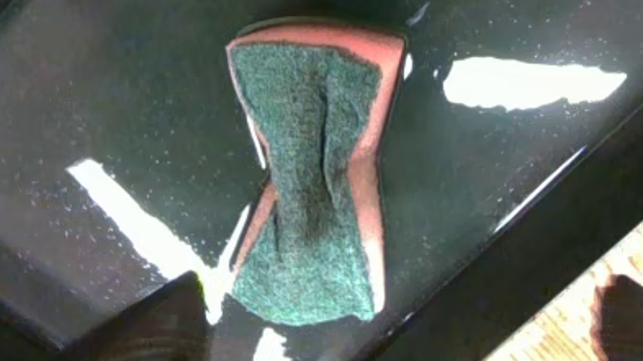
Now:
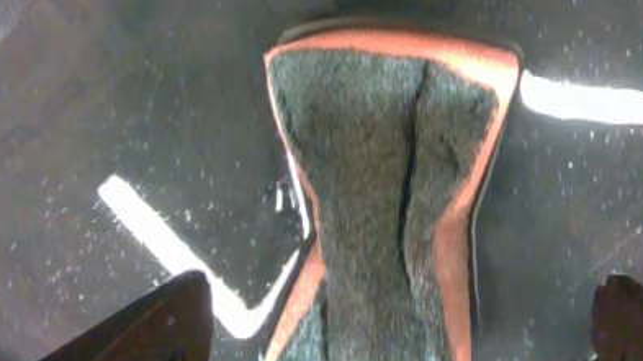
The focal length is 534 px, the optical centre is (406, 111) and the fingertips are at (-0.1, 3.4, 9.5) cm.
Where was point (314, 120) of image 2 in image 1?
[261, 88]
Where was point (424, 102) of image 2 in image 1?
[332, 74]
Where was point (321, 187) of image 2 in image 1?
[268, 134]
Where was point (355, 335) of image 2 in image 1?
[294, 229]
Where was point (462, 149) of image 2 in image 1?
[359, 105]
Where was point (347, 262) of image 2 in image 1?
[286, 181]
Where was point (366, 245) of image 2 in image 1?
[298, 170]
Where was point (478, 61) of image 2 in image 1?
[371, 46]
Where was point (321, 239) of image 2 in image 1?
[271, 170]
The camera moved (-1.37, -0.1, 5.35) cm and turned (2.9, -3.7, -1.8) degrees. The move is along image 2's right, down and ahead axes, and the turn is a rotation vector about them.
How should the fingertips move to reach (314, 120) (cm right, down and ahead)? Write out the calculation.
Same point in image 1: (261, 88)
Lens distortion: small, but the parallax is too slight for a reliable depth
Depth: about 11.1 cm
Right of the camera = (x - centre x) * depth / focal length = (314 - 406) * 11.1 / 534 = -1.9 cm
Down from the camera = (y - centre y) * depth / focal length = (120 - 111) * 11.1 / 534 = 0.2 cm
Offset = (right, down, depth) - fingertips = (-1.9, 0.2, 11.1) - (-0.1, 3.4, 9.5) = (-1.8, -3.2, 1.6) cm
Between the fingers? no
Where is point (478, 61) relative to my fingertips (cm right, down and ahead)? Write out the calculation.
Same point in image 1: (371, 46)
Lens distortion: small
Corrected for the turn = (371, 46) rotated by (-2.9, 3.7, 1.8) degrees = (407, 73)
Shift in x = 407 - 478 = -71 px
Pixels from centre = 407 - 406 = 1 px
Depth = (focal length * move right - pixels from centre * move ahead) / shift = (534 * (-1.37) - 1 * 5.35) / (-71) = (-731.58 - 5.35) / (-71) = -736.93 / (-71) = 10.4 cm
Right of the camera = (x - centre x) * depth / focal length = (478 - 406) * 10.4 / 534 = 1.4 cm
Down from the camera = (y - centre y) * depth / focal length = (61 - 111) * 10.4 / 534 = -1.0 cm
Offset = (right, down, depth) - fingertips = (1.4, -1.0, 10.4) - (-0.1, 3.4, 9.5) = (1.5, -4.4, 0.9) cm
Between the fingers? no
